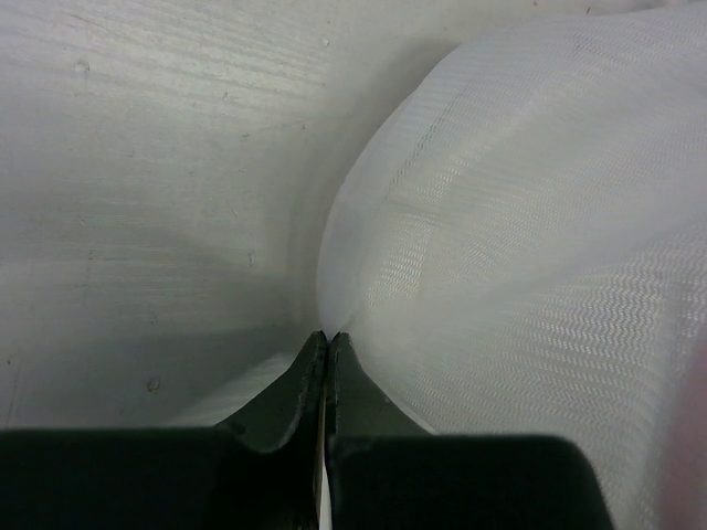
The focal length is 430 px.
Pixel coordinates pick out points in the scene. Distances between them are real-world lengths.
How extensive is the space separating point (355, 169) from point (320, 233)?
25mm

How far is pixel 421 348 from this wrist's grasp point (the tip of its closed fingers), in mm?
34

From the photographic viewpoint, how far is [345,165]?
0.15 m

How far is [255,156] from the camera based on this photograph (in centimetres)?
12.7

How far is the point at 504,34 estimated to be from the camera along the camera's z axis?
0.17 meters

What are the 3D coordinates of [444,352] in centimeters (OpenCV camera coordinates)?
(3.2, 3.2, 16.3)

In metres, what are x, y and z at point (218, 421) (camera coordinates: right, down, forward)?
(-0.047, 0.051, 0.142)

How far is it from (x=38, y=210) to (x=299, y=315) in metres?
0.08

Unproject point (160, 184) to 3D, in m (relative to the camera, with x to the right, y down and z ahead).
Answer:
(-0.053, -0.022, 0.113)

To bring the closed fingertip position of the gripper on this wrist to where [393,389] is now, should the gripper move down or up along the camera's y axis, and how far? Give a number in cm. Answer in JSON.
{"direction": "down", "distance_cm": 2.0}

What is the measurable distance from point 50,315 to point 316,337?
0.07m

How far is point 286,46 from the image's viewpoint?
12.3 cm

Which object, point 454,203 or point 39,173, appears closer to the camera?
point 39,173

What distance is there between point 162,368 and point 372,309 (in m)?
0.07

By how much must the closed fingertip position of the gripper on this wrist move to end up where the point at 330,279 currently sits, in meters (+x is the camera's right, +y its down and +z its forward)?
(-0.002, -0.020, 0.002)

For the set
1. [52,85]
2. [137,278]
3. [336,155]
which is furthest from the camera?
[336,155]

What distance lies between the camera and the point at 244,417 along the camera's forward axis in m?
0.08

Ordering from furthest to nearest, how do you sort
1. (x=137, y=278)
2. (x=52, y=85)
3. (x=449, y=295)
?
(x=449, y=295) → (x=137, y=278) → (x=52, y=85)

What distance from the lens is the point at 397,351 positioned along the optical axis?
0.520 ft

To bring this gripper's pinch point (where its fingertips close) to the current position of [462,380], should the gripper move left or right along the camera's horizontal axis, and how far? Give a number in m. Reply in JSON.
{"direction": "right", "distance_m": 0.047}

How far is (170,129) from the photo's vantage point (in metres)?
0.11

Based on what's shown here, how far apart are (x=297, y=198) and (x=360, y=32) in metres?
0.06

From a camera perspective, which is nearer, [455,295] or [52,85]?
[52,85]

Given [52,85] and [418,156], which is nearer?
[52,85]

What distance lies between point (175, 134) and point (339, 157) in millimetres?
53

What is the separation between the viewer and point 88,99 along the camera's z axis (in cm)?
9.9

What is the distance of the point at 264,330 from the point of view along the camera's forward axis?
0.473 feet
